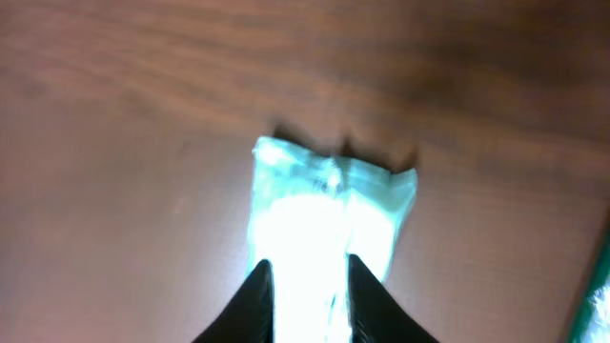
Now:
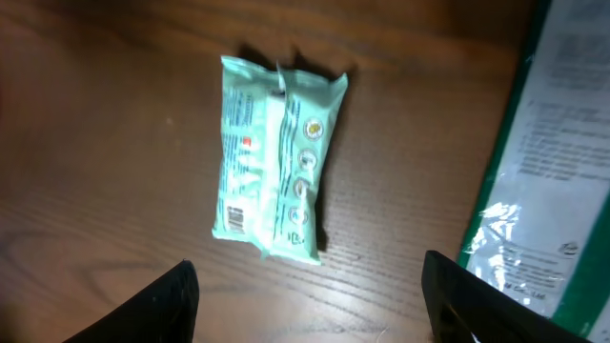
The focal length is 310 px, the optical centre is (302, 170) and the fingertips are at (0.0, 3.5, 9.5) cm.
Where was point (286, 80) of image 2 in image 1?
[342, 175]
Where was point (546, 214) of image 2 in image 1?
out of view
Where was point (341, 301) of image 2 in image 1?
out of view
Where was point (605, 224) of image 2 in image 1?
out of view
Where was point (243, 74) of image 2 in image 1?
[287, 164]
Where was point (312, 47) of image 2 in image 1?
[367, 128]
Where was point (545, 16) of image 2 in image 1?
out of view
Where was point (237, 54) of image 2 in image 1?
[274, 133]
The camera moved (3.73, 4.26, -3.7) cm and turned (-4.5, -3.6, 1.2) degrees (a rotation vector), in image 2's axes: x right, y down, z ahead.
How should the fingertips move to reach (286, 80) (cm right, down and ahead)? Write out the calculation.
In image 1: (342, 175)
Lens distortion: small
With the camera's turn undone = (342, 175) rotated by (4.5, 3.6, -1.2) degrees = (362, 149)
Disparity in x = 362 − 286 = 76 px
Pixels from centre = 362 − 302 = 60 px
Depth = (focal length × move right − pixels from centre × move ahead) / disparity = (310 × 3.73 − 60 × (-3.7)) / 76 = (1156.3 − (-222)) / 76 = 1378.3 / 76 = 18.1 cm
Right of the camera = (x − centre x) × depth / focal length = (286 − 302) × 18.1 / 310 = -0.9 cm
Down from the camera = (y − centre y) × depth / focal length = (80 − 170) × 18.1 / 310 = -5.3 cm
From the fingertips = (right, down, depth) − fingertips = (-0.9, -5.3, 18.1) − (0.0, 3.5, 9.5) = (-0.9, -8.8, 8.6) cm
If I closed now, would that point be between the fingertips? no
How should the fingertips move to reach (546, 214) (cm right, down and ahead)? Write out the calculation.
In image 1: out of view, so can't triangulate
Depth by eye ≈ 17.0 cm
Right of the camera ≈ 13.6 cm
Down from the camera ≈ 2.5 cm
From the fingertips = (right, down, depth) − fingertips = (13.6, 2.5, 17.0) − (0.0, 3.5, 9.5) = (13.6, -1.0, 7.5) cm
If I closed now, would that point be between the fingertips? no
